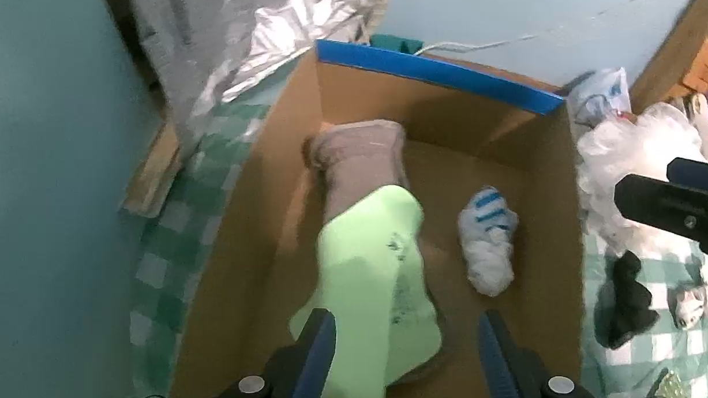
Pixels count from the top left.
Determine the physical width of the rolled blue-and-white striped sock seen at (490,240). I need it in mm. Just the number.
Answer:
45
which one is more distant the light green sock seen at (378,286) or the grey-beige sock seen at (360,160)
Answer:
grey-beige sock
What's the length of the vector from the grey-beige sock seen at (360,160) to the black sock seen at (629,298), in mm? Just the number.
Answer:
275
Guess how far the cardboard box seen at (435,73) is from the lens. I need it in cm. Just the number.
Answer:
27.3
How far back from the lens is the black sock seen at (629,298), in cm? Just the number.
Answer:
28.2
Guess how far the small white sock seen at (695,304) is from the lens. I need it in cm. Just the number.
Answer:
29.2
